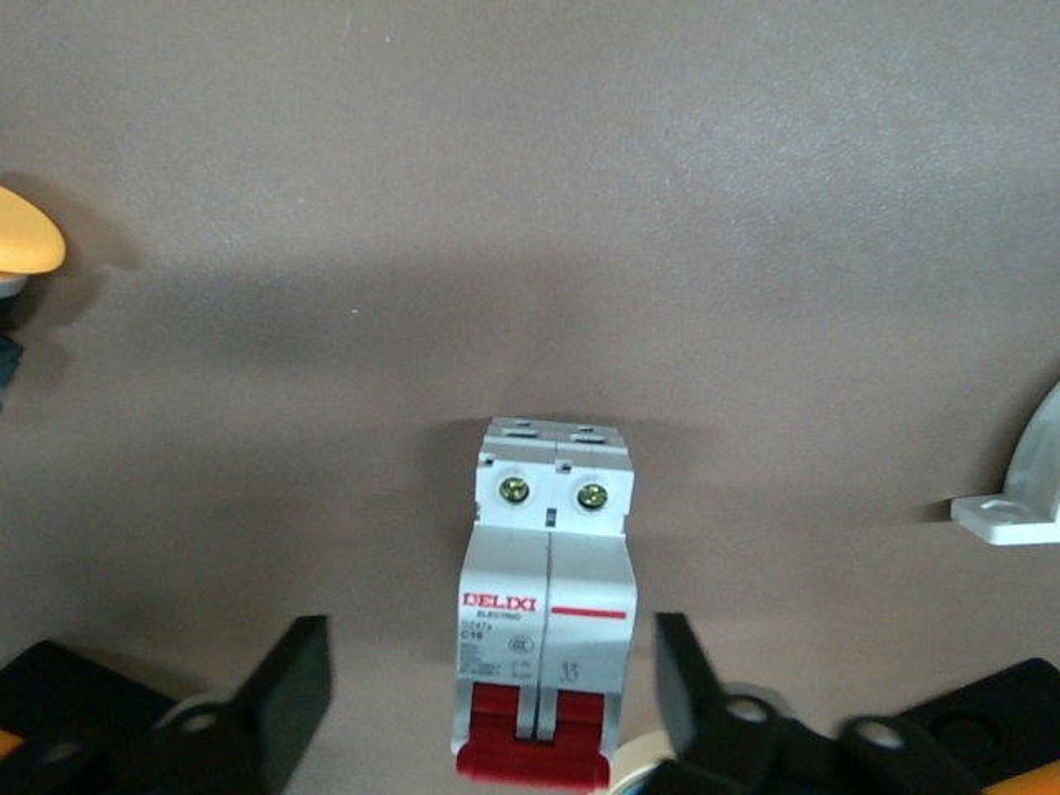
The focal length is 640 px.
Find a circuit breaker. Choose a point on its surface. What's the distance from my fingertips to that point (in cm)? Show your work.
Where the fingertips would meet: at (491, 633), depth ≈ 16.4 cm
Circuit breaker: at (547, 615), depth ≈ 12.8 cm
Ahead = object depth - fingertip depth = 12.8 - 16.4 = -3.6 cm
Right of the fingertips ≈ 1.3 cm
Down from the fingertips ≈ -1.7 cm
Straight-line distance = sqrt(ahead^2 + right^2 + down^2) = sqrt((-3.6)^2 + 1.3^2 + (-1.7)^2) = 4.2 cm
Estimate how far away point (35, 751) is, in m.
0.097
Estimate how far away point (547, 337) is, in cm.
17.6
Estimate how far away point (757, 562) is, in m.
0.191
